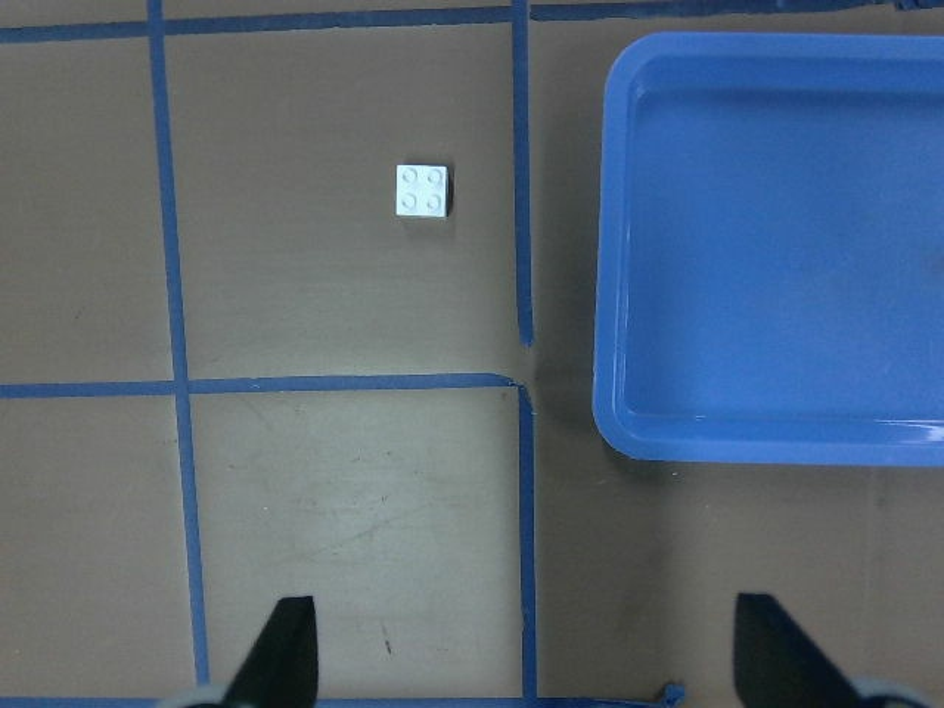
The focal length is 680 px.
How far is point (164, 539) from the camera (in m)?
0.49
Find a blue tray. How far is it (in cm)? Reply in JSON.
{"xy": [772, 280], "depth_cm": 45.9}
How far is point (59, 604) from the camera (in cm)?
50.3
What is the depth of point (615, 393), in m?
0.45
